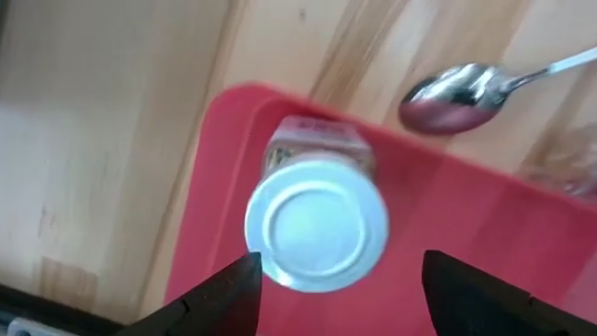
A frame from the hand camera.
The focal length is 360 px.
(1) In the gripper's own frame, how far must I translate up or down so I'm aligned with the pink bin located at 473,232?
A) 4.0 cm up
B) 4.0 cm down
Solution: B)
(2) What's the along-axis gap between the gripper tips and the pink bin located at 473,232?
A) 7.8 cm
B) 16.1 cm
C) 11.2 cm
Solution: C)
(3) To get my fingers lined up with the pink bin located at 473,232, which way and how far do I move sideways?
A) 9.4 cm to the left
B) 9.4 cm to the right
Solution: B)
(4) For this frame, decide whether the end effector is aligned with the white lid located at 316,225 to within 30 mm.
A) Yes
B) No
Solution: A)
